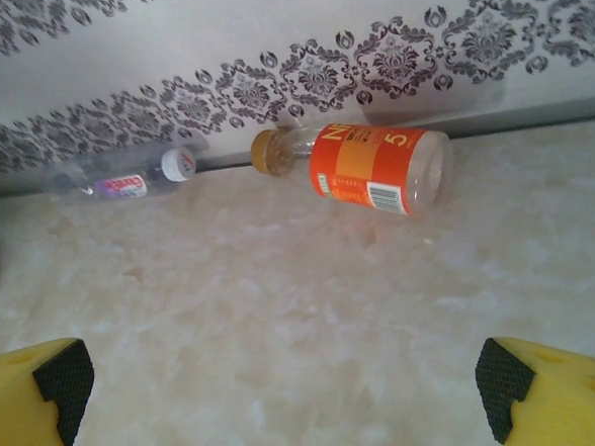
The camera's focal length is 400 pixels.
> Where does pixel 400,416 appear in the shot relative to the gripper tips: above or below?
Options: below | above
below
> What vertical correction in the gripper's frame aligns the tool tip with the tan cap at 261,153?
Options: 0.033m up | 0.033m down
0.033m down
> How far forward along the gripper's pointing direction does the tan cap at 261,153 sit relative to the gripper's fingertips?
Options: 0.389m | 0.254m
0.254m
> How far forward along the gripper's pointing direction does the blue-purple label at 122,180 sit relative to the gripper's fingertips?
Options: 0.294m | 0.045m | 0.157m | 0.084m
0.294m
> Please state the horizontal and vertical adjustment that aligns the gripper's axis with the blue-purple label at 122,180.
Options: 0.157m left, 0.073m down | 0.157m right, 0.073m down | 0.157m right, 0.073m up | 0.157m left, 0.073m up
0.157m left, 0.073m down
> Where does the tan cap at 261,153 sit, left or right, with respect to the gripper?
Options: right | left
left
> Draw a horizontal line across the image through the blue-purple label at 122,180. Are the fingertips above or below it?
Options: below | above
below
